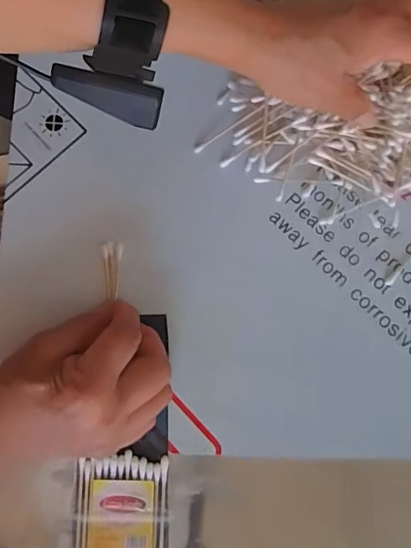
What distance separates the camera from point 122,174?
368 millimetres

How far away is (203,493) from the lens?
348mm

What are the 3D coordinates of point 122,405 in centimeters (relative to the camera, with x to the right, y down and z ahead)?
(-5.2, 7.5, 30.5)

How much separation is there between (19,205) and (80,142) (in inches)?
2.67

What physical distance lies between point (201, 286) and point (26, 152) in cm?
17.1

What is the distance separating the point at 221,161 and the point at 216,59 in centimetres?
10.9

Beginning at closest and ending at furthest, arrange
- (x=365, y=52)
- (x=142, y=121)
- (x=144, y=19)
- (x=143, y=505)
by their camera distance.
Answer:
1. (x=144, y=19)
2. (x=365, y=52)
3. (x=142, y=121)
4. (x=143, y=505)

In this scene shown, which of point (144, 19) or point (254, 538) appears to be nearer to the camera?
point (144, 19)

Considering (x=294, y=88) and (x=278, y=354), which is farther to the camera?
(x=278, y=354)

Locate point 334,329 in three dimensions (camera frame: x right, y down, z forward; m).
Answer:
(0.089, 0.035, 0.373)

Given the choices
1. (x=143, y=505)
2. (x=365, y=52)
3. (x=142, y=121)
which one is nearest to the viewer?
(x=365, y=52)

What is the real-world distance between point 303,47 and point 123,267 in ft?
0.664

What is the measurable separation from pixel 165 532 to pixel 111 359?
0.400 feet

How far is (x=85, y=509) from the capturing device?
334mm

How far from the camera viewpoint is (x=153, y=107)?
0.942ft

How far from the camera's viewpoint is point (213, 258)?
37.8 centimetres

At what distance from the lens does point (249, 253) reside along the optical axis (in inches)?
14.83

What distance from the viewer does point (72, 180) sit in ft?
1.186

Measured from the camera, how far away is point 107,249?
35.2cm

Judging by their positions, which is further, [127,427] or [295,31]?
[127,427]

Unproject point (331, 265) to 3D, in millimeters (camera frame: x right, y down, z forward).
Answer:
(91, -11, 376)

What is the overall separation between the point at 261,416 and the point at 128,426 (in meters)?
0.094

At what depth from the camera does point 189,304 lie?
0.378m
